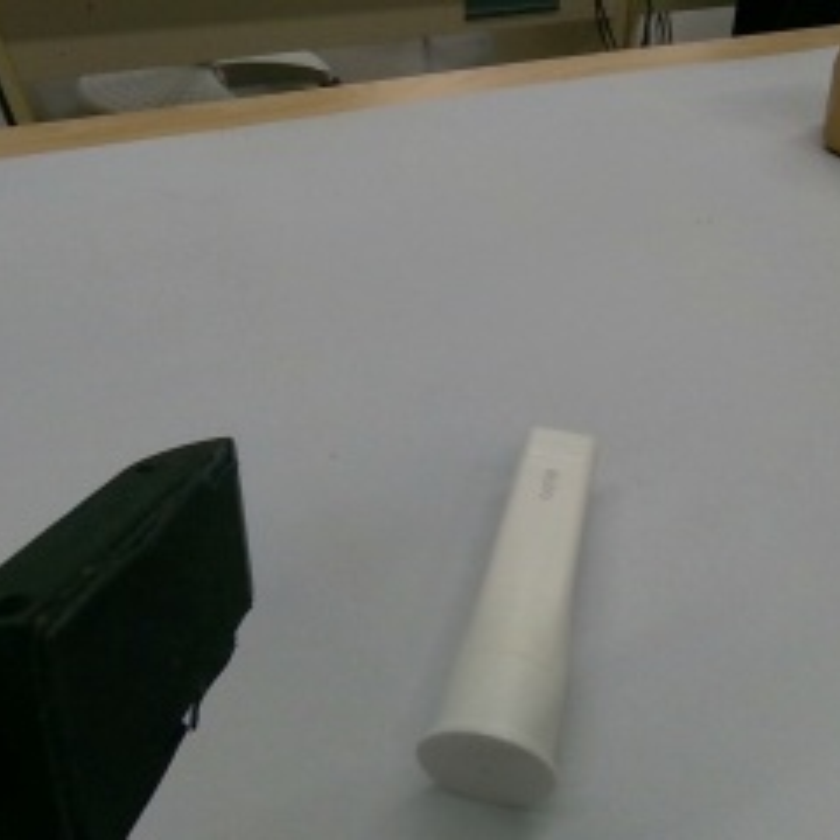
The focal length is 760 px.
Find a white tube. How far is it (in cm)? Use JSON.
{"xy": [488, 750], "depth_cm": 13.8}
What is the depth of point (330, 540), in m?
0.197
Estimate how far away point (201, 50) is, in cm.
130.8
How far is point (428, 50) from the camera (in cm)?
220.9
